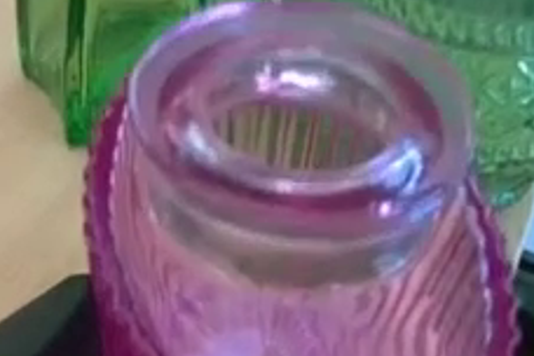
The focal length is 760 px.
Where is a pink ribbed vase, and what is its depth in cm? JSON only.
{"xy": [303, 312], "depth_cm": 8.6}
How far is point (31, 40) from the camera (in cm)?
18.6
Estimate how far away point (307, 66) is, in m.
0.09
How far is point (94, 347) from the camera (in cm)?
9.6
